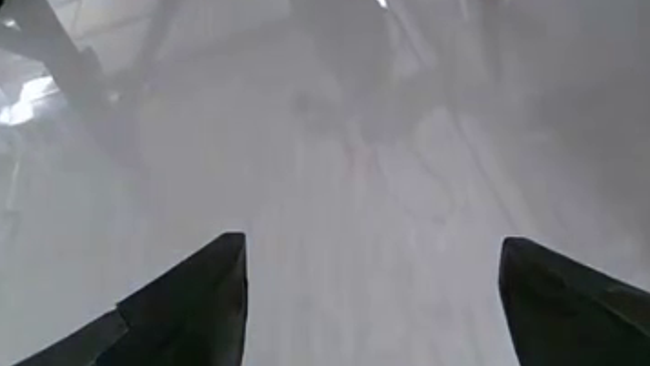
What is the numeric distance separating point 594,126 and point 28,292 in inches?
11.93

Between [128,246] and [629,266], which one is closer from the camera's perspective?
[629,266]

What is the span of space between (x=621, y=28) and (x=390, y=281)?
0.700 feet

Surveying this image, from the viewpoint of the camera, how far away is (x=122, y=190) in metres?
0.348

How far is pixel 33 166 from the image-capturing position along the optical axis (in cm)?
38.8

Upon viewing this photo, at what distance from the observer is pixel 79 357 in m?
0.063

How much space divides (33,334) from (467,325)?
20.5 cm

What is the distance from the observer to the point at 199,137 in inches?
14.40

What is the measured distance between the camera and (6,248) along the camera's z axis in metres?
0.338

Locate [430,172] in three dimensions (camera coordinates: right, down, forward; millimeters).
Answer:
(53, -6, 298)

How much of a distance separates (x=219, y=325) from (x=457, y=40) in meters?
0.322

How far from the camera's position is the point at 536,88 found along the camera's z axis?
1.059ft

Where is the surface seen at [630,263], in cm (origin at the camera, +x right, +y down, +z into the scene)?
(12.3, 3.2, 23.8)

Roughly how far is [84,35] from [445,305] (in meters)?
0.414

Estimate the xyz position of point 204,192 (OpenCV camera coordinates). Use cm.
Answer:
(-6.7, 0.5, 33.0)

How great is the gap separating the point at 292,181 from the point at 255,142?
0.146 feet

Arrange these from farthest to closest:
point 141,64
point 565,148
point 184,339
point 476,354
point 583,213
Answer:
point 141,64 > point 565,148 > point 583,213 > point 476,354 > point 184,339

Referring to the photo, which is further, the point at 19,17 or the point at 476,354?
the point at 19,17

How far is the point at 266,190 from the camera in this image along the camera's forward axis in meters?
0.319

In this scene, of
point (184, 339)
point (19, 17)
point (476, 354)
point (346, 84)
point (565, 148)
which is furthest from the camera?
point (19, 17)

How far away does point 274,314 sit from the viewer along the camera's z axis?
26.3 centimetres

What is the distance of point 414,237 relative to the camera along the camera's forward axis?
0.273 metres

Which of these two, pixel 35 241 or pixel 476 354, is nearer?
pixel 476 354
